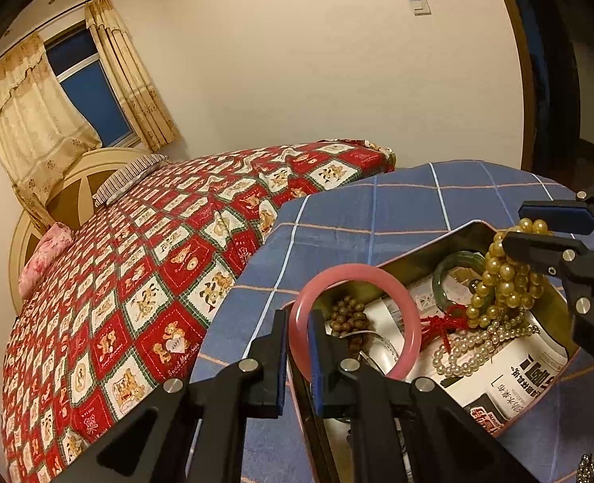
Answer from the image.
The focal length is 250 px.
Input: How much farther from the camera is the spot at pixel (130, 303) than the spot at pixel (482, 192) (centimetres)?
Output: about 5.7 cm
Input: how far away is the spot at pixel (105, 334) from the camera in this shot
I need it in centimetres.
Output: about 28.3 cm
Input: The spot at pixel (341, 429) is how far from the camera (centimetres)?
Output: about 13.1 cm
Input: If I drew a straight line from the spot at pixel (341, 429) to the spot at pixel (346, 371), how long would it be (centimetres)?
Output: about 10.6 cm
